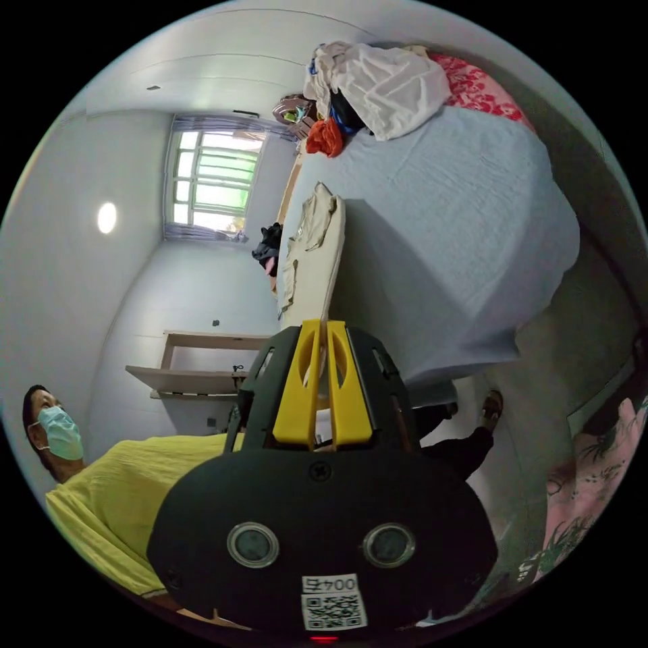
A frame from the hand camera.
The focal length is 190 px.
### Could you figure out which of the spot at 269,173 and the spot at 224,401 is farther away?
The spot at 269,173.

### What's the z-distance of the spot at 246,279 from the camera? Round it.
Approx. 4.0 m.

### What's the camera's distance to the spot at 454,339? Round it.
Approx. 0.2 m.

